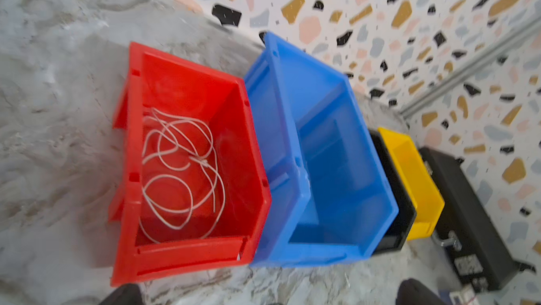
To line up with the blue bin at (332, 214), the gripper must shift right.
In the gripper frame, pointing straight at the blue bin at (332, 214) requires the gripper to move down.
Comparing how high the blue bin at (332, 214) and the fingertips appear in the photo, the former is higher.
